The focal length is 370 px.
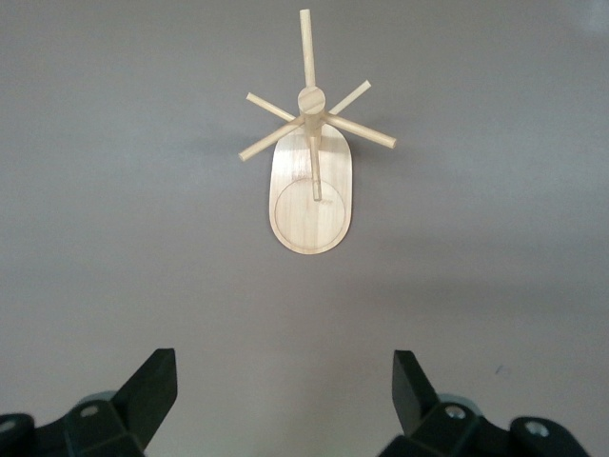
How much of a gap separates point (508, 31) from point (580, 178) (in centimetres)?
27.0

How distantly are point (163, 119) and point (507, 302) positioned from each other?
0.668 meters

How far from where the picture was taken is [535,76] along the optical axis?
59.6 centimetres

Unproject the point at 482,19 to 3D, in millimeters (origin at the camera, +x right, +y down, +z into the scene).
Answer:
(282, -342, 587)

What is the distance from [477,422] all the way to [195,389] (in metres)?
0.667

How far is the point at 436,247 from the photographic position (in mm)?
631

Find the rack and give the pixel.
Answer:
[310, 181]

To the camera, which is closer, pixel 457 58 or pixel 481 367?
pixel 457 58

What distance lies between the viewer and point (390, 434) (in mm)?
675

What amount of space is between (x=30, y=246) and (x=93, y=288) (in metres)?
0.131

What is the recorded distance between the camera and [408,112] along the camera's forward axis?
60.6 centimetres

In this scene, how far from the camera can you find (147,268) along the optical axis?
645 mm

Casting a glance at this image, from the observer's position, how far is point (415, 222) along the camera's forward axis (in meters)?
0.626

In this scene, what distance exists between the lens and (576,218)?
62.1 cm

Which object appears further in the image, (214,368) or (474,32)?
(214,368)

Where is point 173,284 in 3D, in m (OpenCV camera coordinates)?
(-0.236, 0.091, 0.648)

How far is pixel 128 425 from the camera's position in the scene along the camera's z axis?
4.48 inches

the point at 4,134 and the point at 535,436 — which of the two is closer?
the point at 535,436
